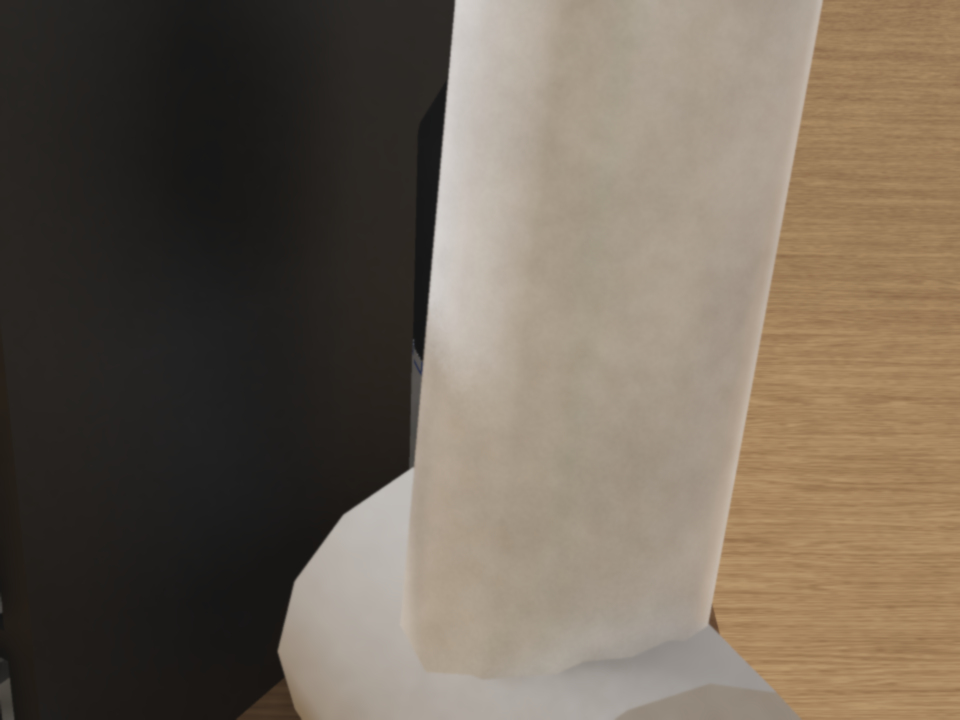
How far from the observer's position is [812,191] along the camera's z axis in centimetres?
289.4

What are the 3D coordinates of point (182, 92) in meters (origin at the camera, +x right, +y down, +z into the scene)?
(-0.090, -0.081, 0.578)

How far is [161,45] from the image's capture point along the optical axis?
0.563 meters

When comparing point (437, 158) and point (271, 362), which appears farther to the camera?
point (271, 362)

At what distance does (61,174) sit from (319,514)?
0.223 meters

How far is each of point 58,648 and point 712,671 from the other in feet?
0.868

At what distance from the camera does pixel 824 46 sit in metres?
3.439

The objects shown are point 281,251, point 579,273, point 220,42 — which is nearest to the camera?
point 579,273

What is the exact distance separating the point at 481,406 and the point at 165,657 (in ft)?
0.989

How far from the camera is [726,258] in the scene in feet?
1.254

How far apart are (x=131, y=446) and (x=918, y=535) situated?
1.626 m

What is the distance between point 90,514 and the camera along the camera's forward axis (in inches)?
23.72

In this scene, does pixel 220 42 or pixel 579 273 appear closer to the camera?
pixel 579 273

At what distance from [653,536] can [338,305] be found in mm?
303

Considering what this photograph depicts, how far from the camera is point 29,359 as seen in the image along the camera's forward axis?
0.555m

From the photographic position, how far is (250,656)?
0.714m

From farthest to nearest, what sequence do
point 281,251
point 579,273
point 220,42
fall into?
point 281,251, point 220,42, point 579,273

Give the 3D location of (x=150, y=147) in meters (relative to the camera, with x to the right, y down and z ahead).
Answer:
(-0.099, -0.064, 0.573)

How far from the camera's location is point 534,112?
14.38 inches

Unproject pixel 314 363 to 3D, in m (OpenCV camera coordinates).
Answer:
(-0.060, 0.001, 0.690)

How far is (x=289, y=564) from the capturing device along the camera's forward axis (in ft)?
2.356

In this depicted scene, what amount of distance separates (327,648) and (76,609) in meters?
0.170

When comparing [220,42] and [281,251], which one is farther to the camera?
[281,251]
